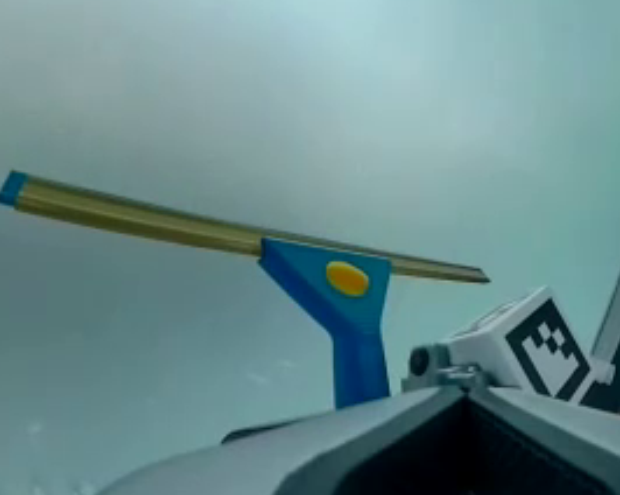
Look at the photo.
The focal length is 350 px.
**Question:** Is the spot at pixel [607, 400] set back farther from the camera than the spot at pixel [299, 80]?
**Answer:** Yes.

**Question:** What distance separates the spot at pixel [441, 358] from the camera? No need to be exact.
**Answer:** I'd estimate 191 millimeters.

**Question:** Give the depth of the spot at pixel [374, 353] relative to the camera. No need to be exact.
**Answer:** Its depth is about 183 millimeters.

